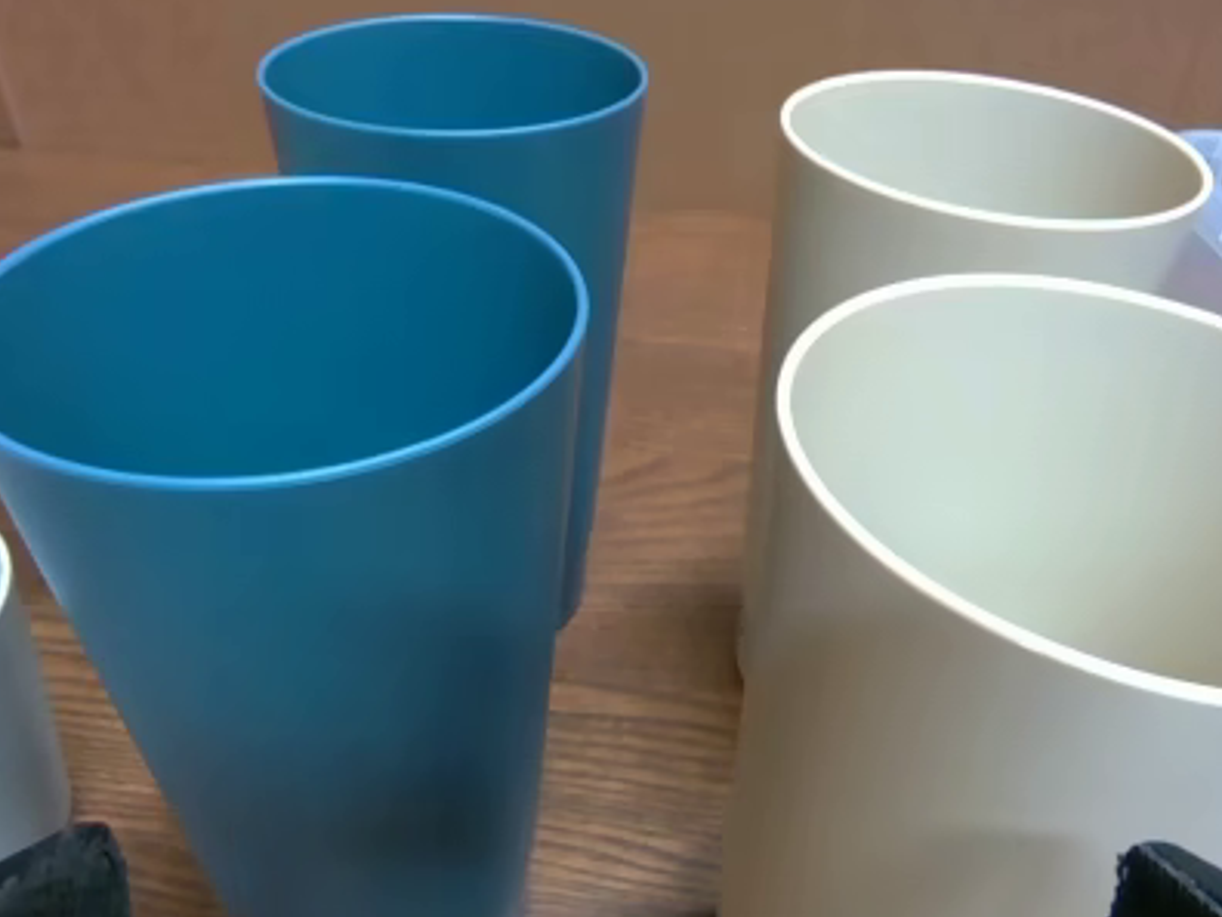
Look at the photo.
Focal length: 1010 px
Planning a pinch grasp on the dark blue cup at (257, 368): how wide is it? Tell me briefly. About 76 mm.
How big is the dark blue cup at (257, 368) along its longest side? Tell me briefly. Approximately 135 mm.
